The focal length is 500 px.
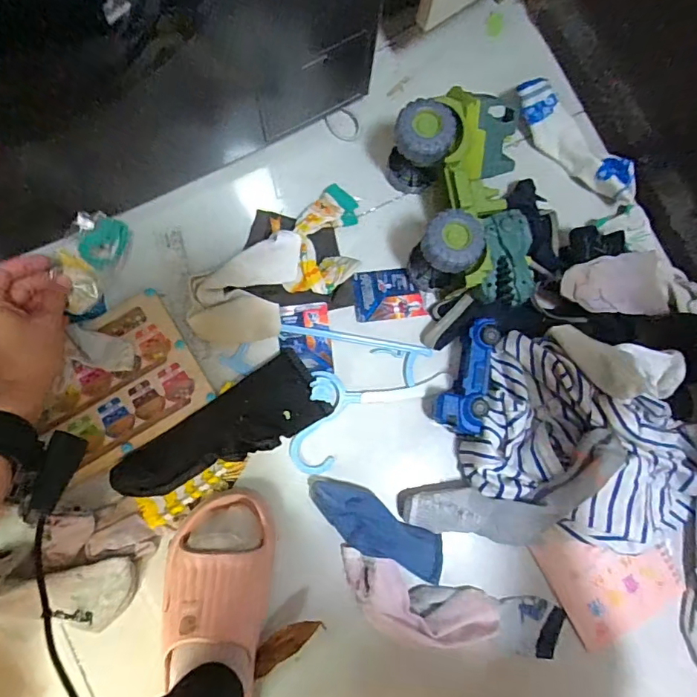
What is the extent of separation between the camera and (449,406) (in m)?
0.518

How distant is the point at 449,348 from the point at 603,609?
1.082 feet

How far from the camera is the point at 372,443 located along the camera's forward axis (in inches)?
22.14

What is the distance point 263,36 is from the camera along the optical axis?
57.7cm

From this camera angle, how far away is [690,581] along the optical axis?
21.61 inches

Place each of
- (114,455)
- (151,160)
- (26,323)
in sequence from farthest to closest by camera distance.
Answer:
(151,160), (114,455), (26,323)

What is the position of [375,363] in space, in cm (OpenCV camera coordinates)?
(3.1, 1.7, 56.6)

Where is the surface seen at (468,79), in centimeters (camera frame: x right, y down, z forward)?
(15.1, -33.9, 62.7)

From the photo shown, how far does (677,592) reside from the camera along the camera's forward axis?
0.551m

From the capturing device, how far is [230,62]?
1.899 feet

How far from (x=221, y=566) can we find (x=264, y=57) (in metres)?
0.571

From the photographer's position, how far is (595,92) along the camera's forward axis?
0.598 meters

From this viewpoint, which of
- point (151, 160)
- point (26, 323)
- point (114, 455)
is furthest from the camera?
point (151, 160)

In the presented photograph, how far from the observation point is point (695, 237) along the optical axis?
55.8cm

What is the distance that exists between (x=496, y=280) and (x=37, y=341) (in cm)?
44.4

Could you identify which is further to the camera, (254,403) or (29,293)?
(254,403)

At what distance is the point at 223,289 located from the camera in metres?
0.547

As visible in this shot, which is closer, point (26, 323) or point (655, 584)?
point (26, 323)

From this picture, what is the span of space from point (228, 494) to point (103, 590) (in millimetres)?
156

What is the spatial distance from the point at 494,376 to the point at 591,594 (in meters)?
0.261

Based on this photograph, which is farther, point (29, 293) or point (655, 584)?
point (655, 584)

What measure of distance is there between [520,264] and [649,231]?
7.79 inches

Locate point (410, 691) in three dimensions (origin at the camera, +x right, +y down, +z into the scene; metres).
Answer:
(0.065, 0.358, 0.519)
